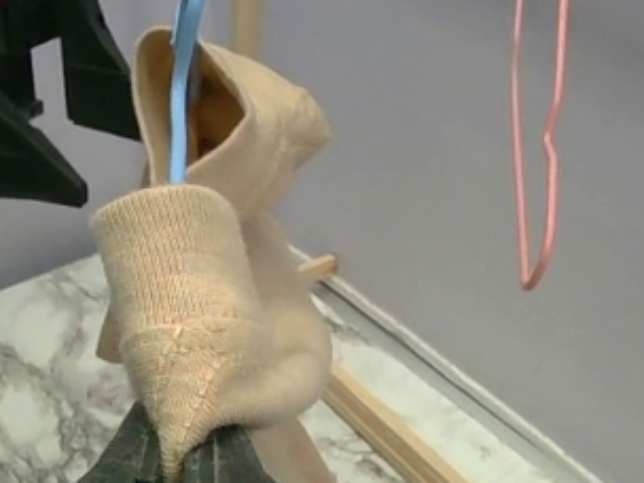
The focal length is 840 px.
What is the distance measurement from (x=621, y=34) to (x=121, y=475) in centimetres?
61.2

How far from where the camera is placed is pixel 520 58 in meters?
0.708

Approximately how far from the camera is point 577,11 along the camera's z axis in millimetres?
657

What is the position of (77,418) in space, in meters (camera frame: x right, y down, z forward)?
(-0.234, 0.169, 0.767)

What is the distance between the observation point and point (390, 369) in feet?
2.839

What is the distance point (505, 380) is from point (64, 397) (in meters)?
0.433

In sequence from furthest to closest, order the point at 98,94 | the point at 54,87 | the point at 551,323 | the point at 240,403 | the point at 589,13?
the point at 54,87 > the point at 551,323 > the point at 589,13 > the point at 98,94 > the point at 240,403

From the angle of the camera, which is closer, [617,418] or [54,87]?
[617,418]

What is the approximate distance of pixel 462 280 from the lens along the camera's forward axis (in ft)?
2.749

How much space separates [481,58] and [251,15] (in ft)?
0.655

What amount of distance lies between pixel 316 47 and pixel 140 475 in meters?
0.825

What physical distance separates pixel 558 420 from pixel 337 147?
0.359 metres

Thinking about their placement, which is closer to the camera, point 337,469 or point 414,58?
point 337,469

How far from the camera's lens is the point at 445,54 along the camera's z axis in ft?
2.509

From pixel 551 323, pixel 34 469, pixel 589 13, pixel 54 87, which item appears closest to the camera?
pixel 589 13

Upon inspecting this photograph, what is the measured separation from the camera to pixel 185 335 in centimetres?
12.8

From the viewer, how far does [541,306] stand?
2.534ft

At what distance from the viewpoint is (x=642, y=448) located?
0.730 meters

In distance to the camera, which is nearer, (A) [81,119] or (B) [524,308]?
(A) [81,119]

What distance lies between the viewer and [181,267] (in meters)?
0.134

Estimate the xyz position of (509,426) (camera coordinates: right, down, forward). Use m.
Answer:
(0.179, 0.179, 0.818)

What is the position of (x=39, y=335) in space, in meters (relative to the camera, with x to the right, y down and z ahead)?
(-0.302, 0.100, 0.861)

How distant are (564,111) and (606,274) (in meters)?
0.137
